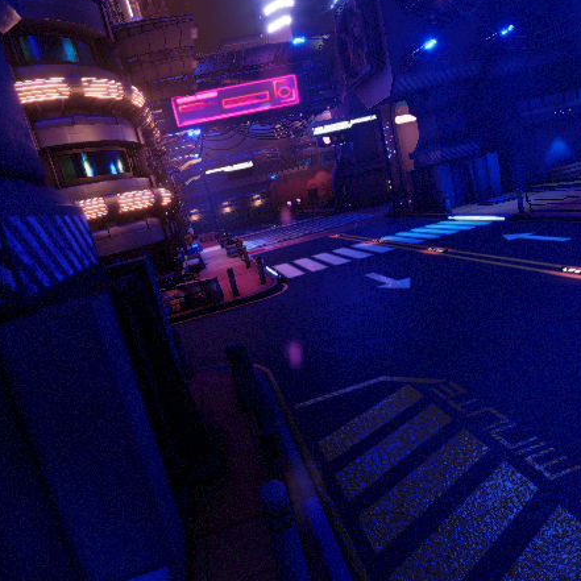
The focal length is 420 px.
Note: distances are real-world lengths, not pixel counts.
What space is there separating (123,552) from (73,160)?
17.7 metres

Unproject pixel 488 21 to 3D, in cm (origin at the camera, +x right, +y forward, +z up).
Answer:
(1204, 2510, 1642)

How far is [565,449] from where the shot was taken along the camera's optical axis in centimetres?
468

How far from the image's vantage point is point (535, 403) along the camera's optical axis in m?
5.58

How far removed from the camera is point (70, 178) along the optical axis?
1760cm

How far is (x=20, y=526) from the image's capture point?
3571 millimetres

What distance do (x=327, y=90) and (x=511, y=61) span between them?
2041 centimetres

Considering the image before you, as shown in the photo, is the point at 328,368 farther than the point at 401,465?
Yes

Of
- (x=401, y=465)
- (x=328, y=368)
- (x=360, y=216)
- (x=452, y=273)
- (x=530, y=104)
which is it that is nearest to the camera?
(x=401, y=465)

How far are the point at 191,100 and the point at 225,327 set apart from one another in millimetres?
33622

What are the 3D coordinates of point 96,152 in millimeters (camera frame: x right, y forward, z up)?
(-8442, 18144, 6065)

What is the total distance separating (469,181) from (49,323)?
26.5m

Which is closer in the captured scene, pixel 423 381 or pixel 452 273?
pixel 423 381

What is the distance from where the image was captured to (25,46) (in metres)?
16.4

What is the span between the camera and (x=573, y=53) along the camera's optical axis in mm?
26636

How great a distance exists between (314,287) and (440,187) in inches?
577

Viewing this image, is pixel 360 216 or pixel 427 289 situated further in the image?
pixel 360 216

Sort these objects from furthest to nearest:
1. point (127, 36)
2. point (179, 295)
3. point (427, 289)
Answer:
point (127, 36)
point (179, 295)
point (427, 289)

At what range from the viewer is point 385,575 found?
12.4ft

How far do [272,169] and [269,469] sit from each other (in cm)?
6747

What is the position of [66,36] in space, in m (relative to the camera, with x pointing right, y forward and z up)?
(-9.30, 17.09, 10.59)

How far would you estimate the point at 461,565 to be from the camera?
369 centimetres

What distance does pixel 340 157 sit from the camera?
4691 centimetres
